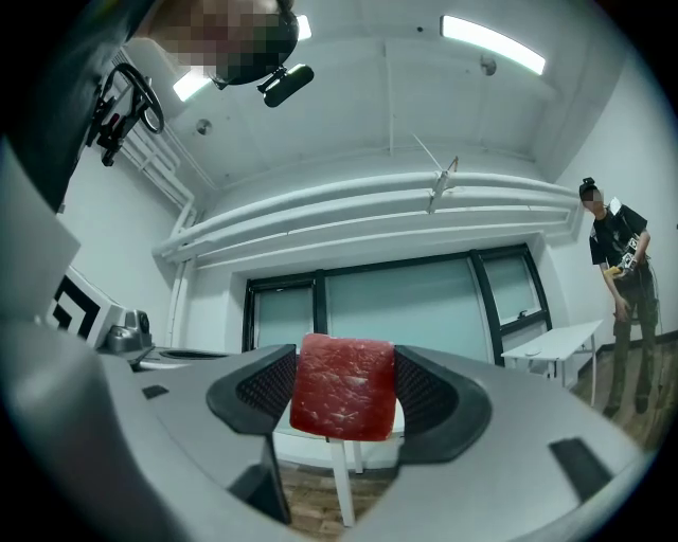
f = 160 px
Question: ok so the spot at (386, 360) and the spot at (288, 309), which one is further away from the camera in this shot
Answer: spot at (288, 309)

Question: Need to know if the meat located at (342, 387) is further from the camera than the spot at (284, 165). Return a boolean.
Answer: False

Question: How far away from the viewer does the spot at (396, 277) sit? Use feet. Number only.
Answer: 5.3

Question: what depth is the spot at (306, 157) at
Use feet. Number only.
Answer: 6.1

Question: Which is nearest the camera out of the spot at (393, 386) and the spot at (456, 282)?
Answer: spot at (393, 386)

